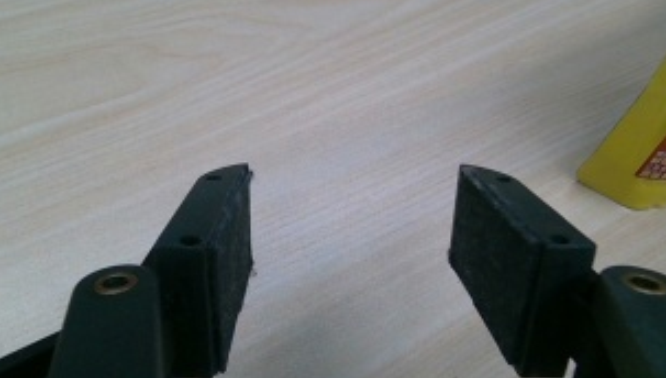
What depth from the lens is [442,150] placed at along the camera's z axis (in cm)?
17.1

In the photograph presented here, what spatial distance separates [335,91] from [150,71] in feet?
0.228

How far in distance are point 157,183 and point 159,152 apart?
13 mm

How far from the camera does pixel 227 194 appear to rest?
0.093 m

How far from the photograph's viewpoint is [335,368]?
12.6cm

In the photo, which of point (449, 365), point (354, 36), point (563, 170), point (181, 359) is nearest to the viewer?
point (181, 359)

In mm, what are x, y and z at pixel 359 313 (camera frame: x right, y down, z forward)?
(7, 35, 135)

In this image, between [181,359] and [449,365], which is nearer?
[181,359]

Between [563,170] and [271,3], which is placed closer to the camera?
[563,170]

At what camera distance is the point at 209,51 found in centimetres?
18.7

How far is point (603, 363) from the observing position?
6.9cm

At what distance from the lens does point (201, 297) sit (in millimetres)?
75

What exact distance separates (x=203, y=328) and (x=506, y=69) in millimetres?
168

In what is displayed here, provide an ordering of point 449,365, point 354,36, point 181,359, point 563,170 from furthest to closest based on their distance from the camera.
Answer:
point 354,36
point 563,170
point 449,365
point 181,359

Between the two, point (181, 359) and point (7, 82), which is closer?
point (181, 359)

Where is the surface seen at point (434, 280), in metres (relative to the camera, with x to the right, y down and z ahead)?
(0.030, 0.027, 0.143)

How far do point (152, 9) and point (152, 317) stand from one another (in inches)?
6.70

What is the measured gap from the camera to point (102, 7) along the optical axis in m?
0.195

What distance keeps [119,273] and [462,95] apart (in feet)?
0.492

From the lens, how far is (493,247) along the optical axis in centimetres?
8.9

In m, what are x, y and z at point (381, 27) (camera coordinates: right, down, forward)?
(0.020, -0.068, 0.205)

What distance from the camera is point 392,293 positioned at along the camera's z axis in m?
0.139
